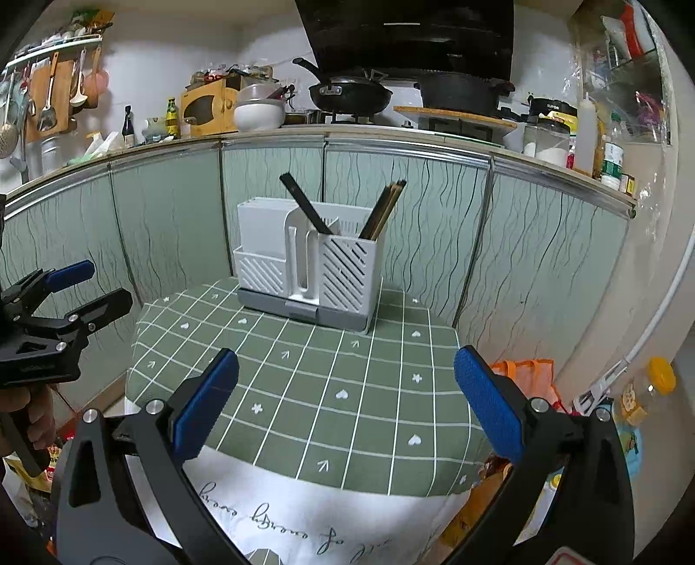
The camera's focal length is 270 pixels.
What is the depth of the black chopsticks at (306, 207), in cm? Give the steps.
Physical span: about 10.1 cm
Endpoints: (283, 174), (327, 235)
Span in pixels = sqrt((327 - 283)^2 + (235 - 174)^2) = 75 px
Depth = focal length * physical span / span in pixels = 270 * 10.1 / 75 = 36.4 cm
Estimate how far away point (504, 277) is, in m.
0.608
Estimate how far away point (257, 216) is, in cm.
40.3
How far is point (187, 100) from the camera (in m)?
0.990
